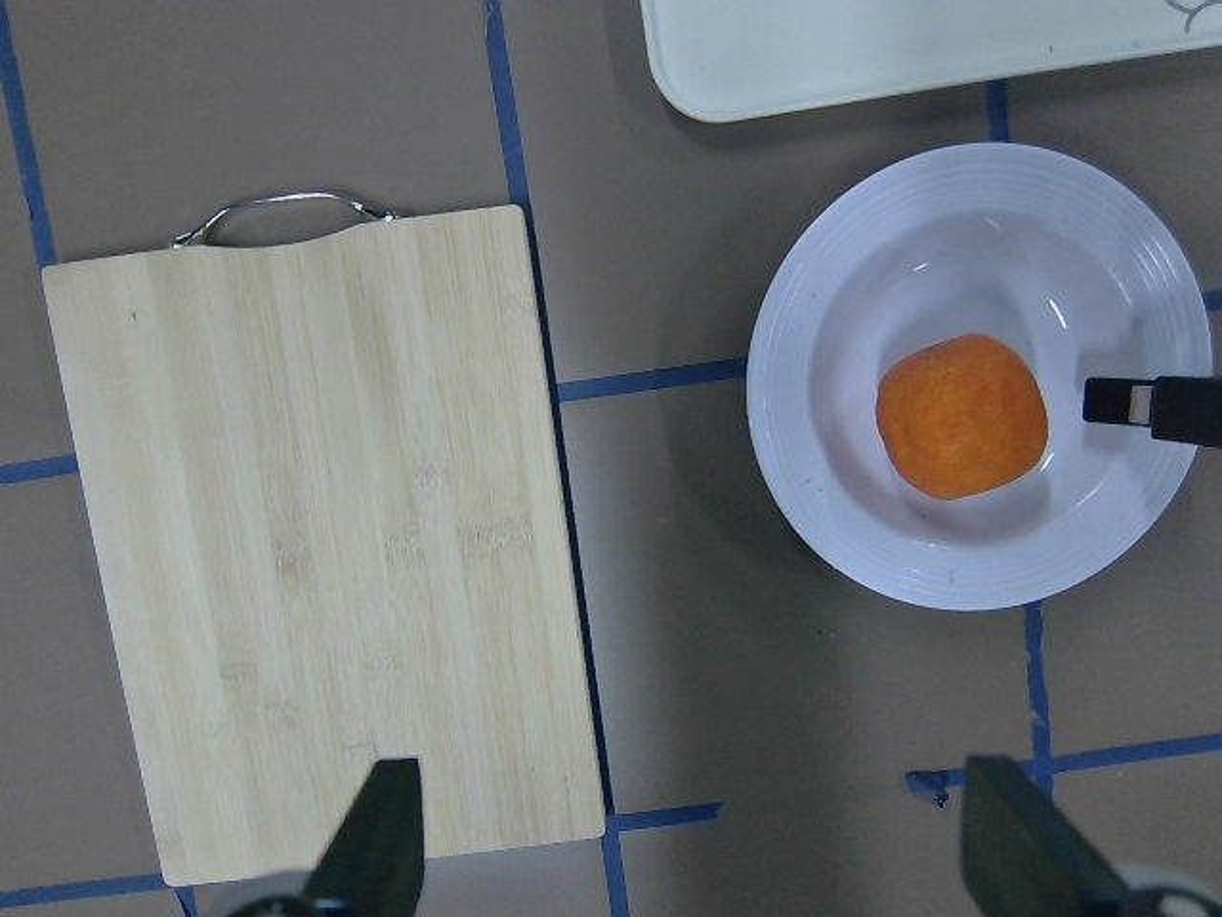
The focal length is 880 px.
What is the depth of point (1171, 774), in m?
0.486
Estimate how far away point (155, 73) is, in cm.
43.2
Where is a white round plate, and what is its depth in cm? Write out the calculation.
Pixel: (1016, 243)
Endpoints: (933, 605), (1021, 146)
Span in pixels = √((1021 - 933)² + (605 - 146)²) = 467 px
Actual span ≈ 22.5 cm
Depth = focal length × actual span / span in pixels = 880 × 22.5 / 467 = 42.4 cm
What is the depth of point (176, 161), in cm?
43.7
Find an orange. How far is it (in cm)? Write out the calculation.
Pixel: (961, 415)
Endpoints: (885, 446), (1037, 389)
Span in pixels = √((1037 - 885)² + (446 - 389)²) = 162 px
Actual span ≈ 7.2 cm
Depth = focal length × actual span / span in pixels = 880 × 7.2 / 162 = 39.1 cm
